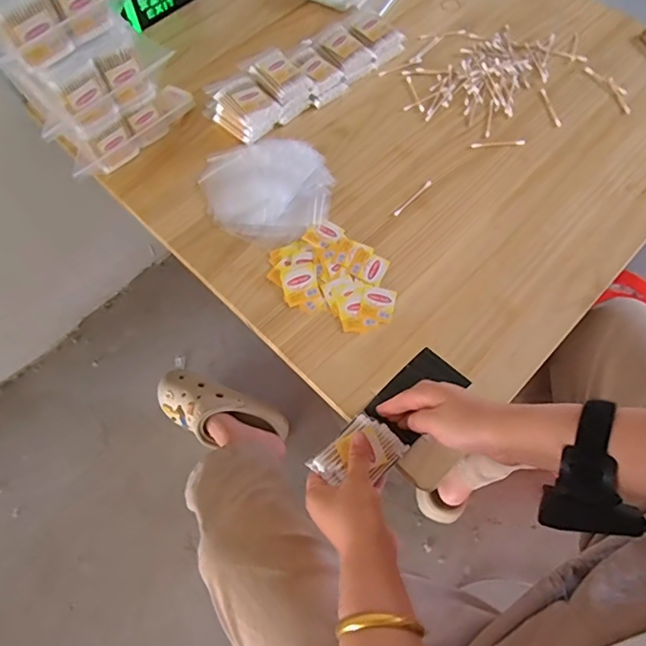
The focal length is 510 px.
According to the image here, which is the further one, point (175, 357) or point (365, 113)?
point (175, 357)

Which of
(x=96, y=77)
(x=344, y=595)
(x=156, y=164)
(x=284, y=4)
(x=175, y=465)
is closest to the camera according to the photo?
(x=344, y=595)

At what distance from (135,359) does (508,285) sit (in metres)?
0.819

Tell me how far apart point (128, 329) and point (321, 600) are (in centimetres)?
82.9

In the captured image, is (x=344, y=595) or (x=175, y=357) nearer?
(x=344, y=595)

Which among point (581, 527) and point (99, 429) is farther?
point (99, 429)

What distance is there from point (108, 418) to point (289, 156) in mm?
706

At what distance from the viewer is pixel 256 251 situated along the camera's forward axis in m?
0.630

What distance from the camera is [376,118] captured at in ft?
2.354

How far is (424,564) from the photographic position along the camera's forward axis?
3.044 ft

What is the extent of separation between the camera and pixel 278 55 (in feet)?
2.312

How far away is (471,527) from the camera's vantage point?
941mm

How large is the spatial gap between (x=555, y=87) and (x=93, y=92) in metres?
0.624

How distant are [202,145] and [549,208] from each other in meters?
0.476

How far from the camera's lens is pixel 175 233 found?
656 mm

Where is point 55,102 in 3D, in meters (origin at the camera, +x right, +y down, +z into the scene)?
(-0.308, -0.253, 0.584)

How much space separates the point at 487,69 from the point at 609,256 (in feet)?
1.064

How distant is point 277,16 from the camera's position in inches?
32.32

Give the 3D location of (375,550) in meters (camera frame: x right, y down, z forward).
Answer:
(0.042, 0.185, 0.412)

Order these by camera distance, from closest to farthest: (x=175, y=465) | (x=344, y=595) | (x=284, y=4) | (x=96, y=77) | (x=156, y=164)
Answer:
(x=344, y=595)
(x=96, y=77)
(x=156, y=164)
(x=284, y=4)
(x=175, y=465)

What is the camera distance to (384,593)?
1.264 ft

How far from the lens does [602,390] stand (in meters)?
0.571

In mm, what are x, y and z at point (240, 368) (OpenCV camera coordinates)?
(-185, 101, 1137)
